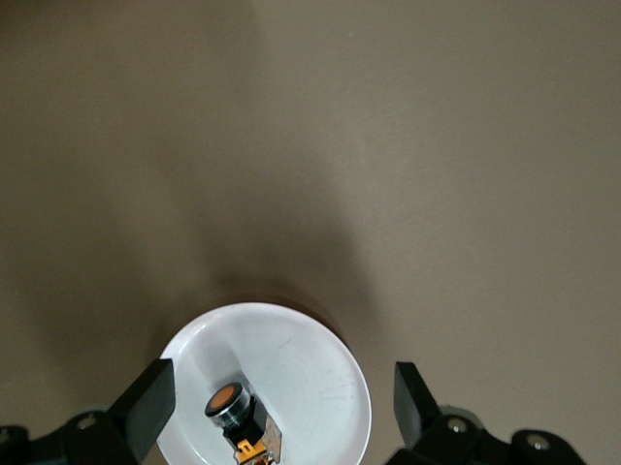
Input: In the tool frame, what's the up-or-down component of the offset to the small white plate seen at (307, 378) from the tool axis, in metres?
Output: down by 0.081
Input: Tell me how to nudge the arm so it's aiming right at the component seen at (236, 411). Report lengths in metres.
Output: left by 0.047, down by 0.091
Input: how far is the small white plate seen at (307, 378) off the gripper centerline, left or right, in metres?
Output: right by 0.007
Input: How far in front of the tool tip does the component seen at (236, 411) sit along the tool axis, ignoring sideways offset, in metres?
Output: 0.115
